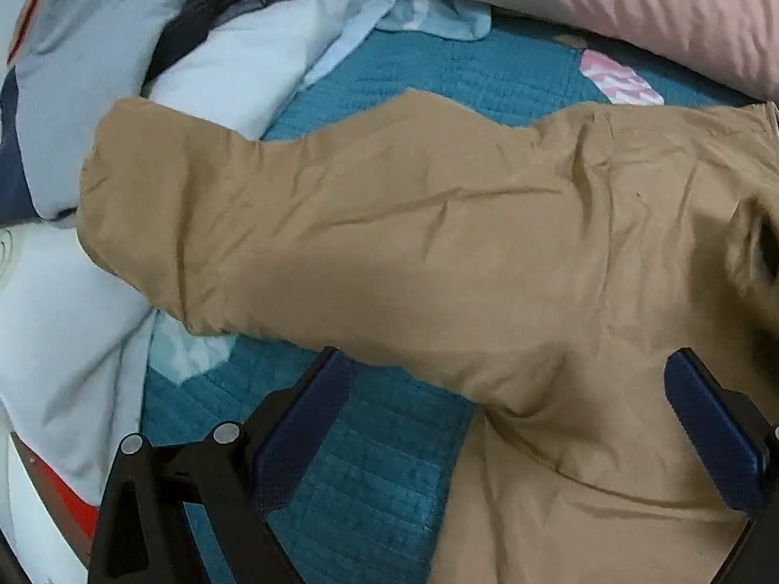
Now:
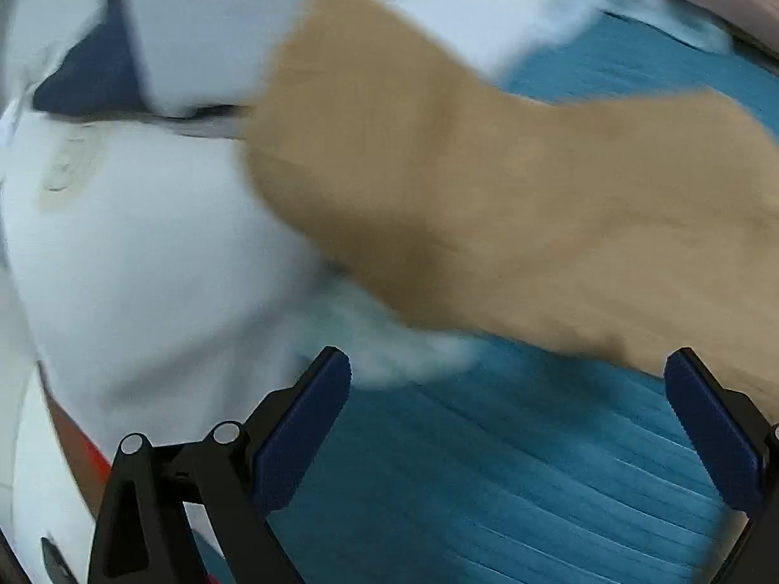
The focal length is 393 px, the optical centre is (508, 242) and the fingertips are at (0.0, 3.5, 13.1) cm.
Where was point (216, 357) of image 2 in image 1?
[102, 374]
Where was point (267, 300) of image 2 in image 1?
[123, 328]
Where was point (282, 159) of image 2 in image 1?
[98, 239]
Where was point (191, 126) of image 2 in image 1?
[60, 222]
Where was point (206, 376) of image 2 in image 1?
[97, 389]
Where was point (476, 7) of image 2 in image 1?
[237, 76]
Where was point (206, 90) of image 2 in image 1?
[58, 198]
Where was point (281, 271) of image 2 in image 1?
[124, 308]
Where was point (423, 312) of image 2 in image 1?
[195, 322]
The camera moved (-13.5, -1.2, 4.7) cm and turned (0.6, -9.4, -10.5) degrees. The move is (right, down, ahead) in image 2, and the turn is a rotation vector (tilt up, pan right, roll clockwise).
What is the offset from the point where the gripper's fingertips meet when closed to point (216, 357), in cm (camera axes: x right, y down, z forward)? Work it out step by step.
Match in image 1: (102, 374)
Lens distortion: too large to triangulate
Estimated depth ≈ 14.8 cm
Right of the camera ≈ -14.4 cm
Down from the camera ≈ 5.7 cm
From the fingertips = (right, down, depth) − fingertips = (-14.4, 5.7, 14.8) − (0.0, 3.5, 13.1) = (-14.4, 2.2, 1.7) cm
Would the fingertips close on that exact spot? no
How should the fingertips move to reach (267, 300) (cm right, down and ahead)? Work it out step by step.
Match in image 1: (123, 328)
Lens distortion: too large to triangulate
Estimated depth ≈ 16.9 cm
Right of the camera ≈ -12.1 cm
Down from the camera ≈ 2.9 cm
From the fingertips = (right, down, depth) − fingertips = (-12.1, 2.9, 16.9) − (0.0, 3.5, 13.1) = (-12.1, -0.6, 3.8) cm
Would the fingertips close on that exact spot? no
